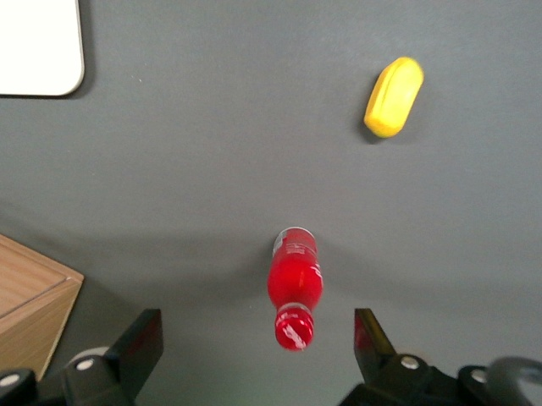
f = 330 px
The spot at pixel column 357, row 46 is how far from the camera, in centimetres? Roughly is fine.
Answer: About 36 centimetres.
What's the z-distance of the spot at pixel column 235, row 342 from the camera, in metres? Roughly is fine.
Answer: About 0.43 metres.
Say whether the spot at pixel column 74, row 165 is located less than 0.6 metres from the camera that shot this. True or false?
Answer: True.
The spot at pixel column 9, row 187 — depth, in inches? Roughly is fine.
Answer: About 16 inches.
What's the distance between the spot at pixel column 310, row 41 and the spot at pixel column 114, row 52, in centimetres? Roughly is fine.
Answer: About 22 centimetres.
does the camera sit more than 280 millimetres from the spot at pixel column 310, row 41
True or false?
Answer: True.
